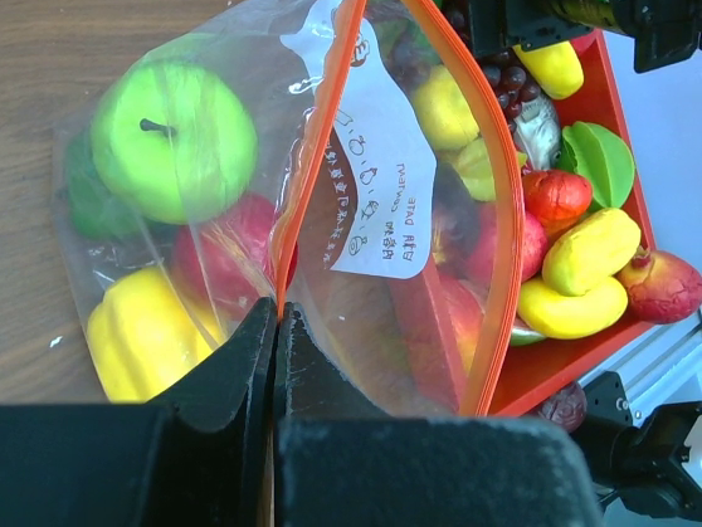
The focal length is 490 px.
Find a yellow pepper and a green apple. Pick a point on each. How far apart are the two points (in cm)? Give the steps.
Yellow pepper: at (146, 341), depth ≈ 26.9 cm
Green apple: at (171, 131), depth ≈ 21.5 cm
Gap in the image plane ≈ 10.8 cm
Depth gap = 26.9 − 21.5 = 5.4 cm
Distance = √(gap in the image plane² + depth gap²) = √(10.8² + 5.4²) = 12.1 cm
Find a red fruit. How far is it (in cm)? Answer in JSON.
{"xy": [664, 287], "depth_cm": 43.1}
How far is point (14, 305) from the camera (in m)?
0.30
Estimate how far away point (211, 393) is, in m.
0.08
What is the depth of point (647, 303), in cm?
44.1
